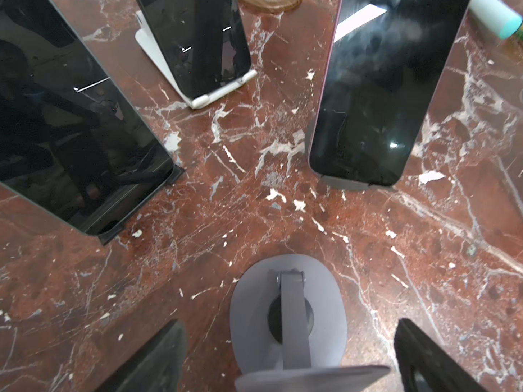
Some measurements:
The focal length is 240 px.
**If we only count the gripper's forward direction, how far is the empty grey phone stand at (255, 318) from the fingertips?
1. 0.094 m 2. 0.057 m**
2.

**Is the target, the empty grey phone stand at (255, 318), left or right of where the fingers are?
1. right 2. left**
2.

